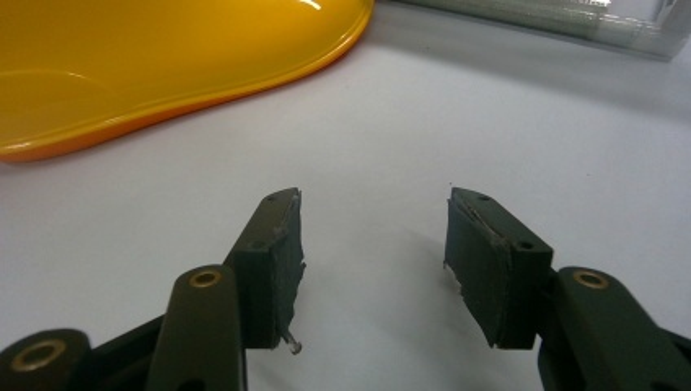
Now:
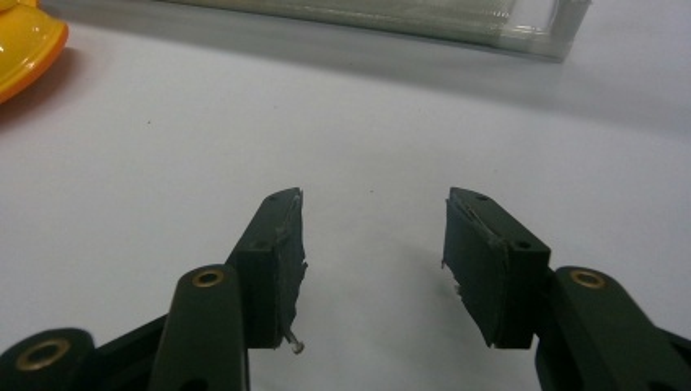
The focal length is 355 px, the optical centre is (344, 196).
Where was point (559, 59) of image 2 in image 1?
[667, 57]
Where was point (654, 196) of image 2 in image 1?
out of view
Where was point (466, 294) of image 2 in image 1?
on the gripper
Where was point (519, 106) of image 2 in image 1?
[615, 106]
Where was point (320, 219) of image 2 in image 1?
[396, 204]
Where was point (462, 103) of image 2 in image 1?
[550, 98]
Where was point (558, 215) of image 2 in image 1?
[657, 228]
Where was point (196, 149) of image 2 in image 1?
[269, 121]
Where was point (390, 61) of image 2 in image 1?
[472, 46]
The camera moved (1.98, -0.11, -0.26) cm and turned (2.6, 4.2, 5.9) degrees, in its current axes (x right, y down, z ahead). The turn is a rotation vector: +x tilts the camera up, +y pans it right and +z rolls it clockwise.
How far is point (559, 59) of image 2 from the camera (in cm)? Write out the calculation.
In image 1: (667, 57)
Lens distortion: small
With the camera's turn undone = (667, 57) rotated by (-2.6, -4.2, -5.9) degrees = (604, 54)
Shift in x = 604 - 559 = 45 px
Pixels from centre = 604 - 344 = 260 px
Depth = (focal length × move right - pixels from centre × move ahead) / shift = (355 × 1.98 - 260 × (-0.26)) / 45 = (702.9 - (-67.6)) / 45 = 770.5 / 45 = 17.1 cm
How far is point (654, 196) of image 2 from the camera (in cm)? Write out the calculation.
In image 1: out of view, so can't triangulate
Depth by eye ≈ 12.8 cm
